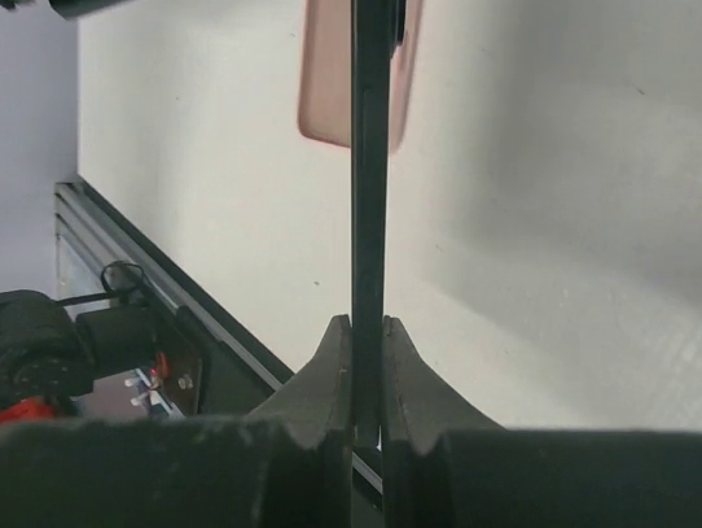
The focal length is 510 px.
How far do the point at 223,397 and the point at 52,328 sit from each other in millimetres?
146

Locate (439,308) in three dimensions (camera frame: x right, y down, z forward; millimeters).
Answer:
(45, 22, 256)

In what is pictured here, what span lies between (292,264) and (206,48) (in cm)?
17.9

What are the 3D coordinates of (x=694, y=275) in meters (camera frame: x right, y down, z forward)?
(0.122, 0.004, 0.173)

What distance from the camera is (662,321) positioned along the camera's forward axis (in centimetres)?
18.2

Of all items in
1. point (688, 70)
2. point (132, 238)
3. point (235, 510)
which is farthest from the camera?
point (132, 238)

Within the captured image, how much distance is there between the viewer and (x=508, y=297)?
22.7 centimetres

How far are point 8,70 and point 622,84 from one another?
66.6cm

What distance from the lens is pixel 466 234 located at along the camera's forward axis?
23.9cm

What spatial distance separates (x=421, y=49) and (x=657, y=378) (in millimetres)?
178

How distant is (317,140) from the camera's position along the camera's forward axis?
305 mm

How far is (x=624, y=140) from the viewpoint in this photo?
0.184 m

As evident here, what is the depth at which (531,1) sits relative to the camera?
0.202 metres

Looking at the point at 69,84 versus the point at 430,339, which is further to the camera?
the point at 69,84

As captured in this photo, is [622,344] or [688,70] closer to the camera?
[688,70]

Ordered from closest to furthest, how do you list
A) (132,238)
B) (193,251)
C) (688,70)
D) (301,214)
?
(688,70)
(301,214)
(193,251)
(132,238)

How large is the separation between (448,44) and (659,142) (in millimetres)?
104

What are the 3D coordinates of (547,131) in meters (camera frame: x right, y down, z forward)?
(0.081, -0.055, 0.205)

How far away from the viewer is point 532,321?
0.722 ft

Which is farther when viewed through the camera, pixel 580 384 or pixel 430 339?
pixel 430 339

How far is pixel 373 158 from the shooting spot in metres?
0.099

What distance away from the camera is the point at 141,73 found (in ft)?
1.518

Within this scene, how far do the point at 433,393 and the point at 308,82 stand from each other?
255mm
